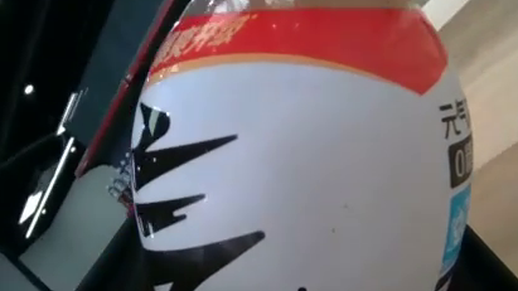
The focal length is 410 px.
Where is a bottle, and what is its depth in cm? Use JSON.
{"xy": [303, 139], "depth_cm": 6.5}
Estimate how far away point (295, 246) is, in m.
0.07
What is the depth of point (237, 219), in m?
0.07
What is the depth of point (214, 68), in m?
0.07
